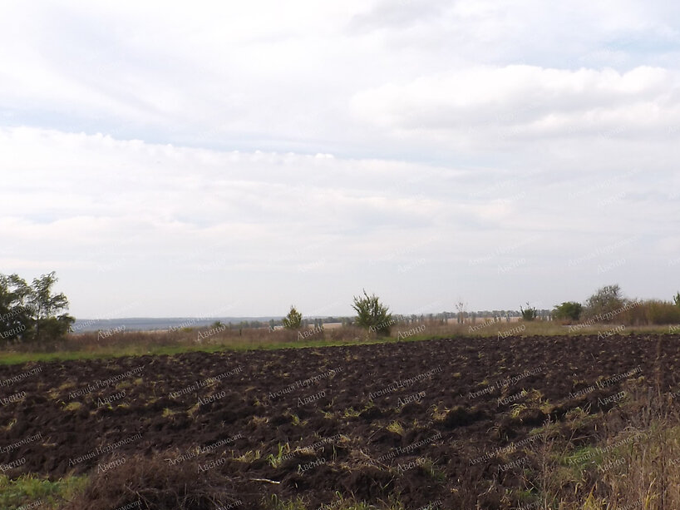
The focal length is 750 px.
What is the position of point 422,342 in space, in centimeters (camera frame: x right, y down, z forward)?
(359, 379, 3193)

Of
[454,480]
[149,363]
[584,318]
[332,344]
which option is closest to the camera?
[454,480]

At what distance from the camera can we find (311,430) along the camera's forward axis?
1060 centimetres

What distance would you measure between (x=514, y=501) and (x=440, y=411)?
5050 mm

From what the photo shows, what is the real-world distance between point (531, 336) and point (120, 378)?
21431 millimetres

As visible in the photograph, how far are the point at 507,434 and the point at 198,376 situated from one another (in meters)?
10.5

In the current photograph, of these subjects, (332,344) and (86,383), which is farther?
(332,344)

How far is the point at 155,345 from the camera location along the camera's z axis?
32375 millimetres

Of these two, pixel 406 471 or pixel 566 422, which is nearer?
pixel 406 471

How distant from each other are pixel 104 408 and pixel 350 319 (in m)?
27.0

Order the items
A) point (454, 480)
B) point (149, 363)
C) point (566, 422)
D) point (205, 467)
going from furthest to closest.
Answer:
point (149, 363), point (566, 422), point (454, 480), point (205, 467)

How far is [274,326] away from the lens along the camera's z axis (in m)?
40.3

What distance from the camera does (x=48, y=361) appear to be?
997 inches

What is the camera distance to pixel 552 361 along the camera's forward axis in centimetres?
1981

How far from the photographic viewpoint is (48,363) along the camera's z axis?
23.8 metres

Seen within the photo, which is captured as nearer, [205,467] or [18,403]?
[205,467]

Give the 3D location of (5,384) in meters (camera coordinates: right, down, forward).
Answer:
(-7.46, 2.95, 17.79)

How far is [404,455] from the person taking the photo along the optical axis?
29.2 ft

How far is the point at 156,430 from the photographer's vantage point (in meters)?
11.5

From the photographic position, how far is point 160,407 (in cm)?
1323

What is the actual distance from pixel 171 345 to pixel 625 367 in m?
20.5

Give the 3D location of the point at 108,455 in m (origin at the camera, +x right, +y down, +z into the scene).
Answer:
(-2.79, 2.46, 9.49)

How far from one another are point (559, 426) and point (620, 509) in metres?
4.65
